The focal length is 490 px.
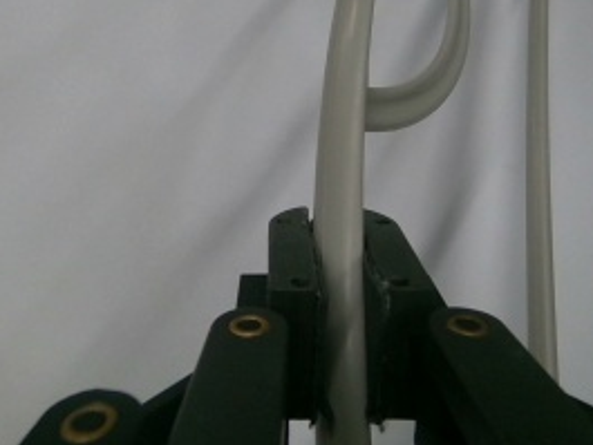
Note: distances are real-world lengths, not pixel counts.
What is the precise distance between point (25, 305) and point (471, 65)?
223 millimetres

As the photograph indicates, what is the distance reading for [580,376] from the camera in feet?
0.56

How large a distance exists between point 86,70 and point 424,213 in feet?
0.59

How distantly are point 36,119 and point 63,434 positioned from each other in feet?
0.71

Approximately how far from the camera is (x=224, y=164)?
215 millimetres

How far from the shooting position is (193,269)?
0.19 meters

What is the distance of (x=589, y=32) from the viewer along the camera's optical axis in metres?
0.23

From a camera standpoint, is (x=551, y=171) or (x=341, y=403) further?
(x=551, y=171)

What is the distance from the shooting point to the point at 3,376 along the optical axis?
7.07 inches

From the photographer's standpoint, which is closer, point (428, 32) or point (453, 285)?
point (453, 285)

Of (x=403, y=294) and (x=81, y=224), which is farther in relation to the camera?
(x=81, y=224)

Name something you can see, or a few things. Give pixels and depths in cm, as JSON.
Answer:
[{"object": "grey bar", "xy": [345, 155], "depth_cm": 9.2}]

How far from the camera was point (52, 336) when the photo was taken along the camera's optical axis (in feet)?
0.61

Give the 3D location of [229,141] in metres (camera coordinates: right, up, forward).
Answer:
(-0.031, 0.037, 0.220)

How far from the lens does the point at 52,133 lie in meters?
0.23

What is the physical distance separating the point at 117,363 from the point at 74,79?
0.482ft

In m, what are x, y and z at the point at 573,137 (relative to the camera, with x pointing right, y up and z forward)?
(0.119, 0.036, 0.211)

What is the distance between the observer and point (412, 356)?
77mm
